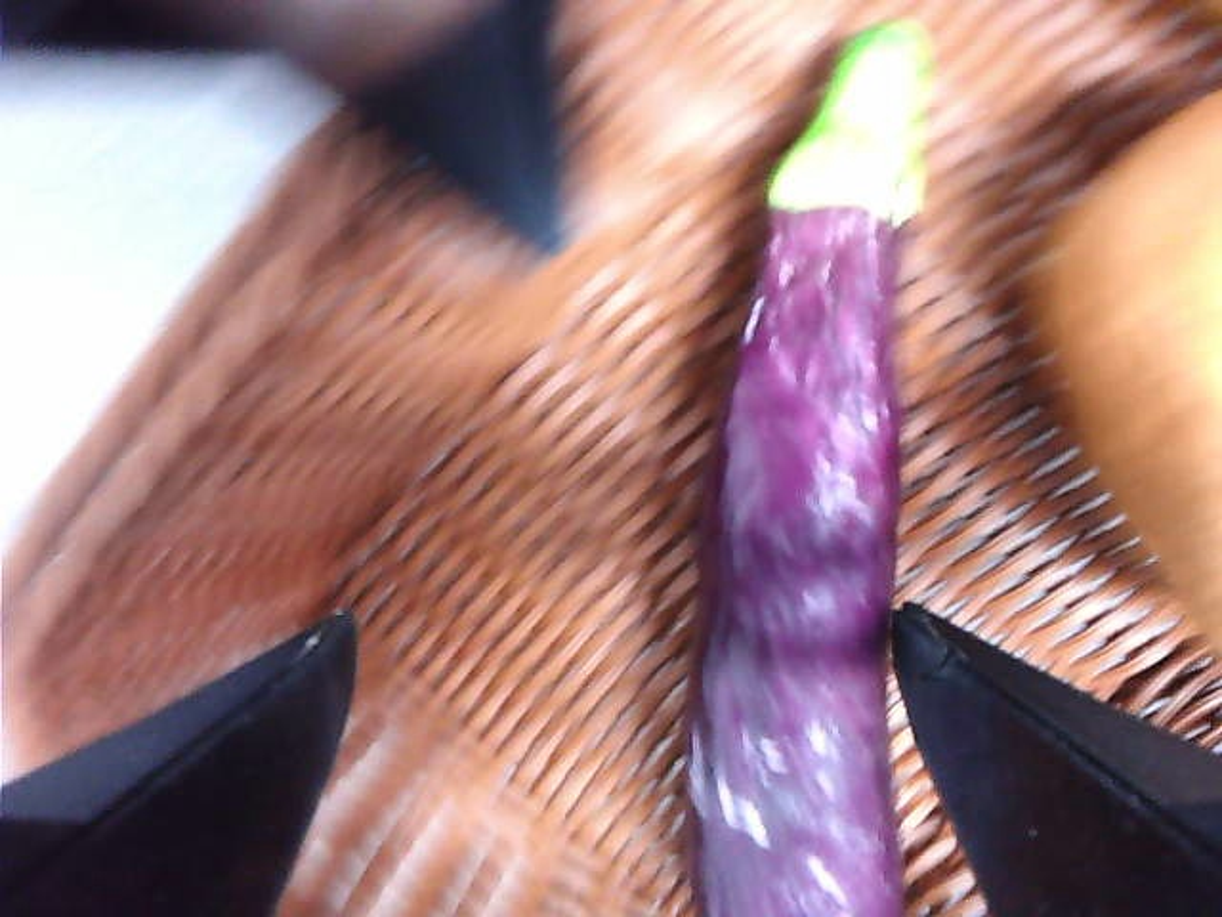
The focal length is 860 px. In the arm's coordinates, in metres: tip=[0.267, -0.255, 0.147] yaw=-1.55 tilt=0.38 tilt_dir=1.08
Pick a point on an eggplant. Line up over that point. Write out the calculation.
Eggplant: at (812, 575)
Going straight down, the gripper lands at: (690, 565)
Error right in the picture ≈ 0.027 m
Error up in the picture ≈ 0.011 m
Picture right, in the arm's axes = (cos(yaw), sin(yaw)) = (cos(-1.55), sin(-1.55)) = (0.021, -1.000)
Picture up, in the arm's axes = (-sin(yaw), cos(yaw)) = (1.000, 0.021)
Move = error right × picture right + error up × picture up = 0.027 × (0.021, -1.000) + 0.011 × (1.000, 0.021) = (0.012, -0.027) m
Target = tip + move = (0.267, -0.255) + (0.012, -0.027) = (0.279, -0.282) m
Distance to move = √(0.012² + (-0.027)²) = 0.030 m
Lined up to begin with (within 0.02 m)? 0.030 ≥ 0.02, so no
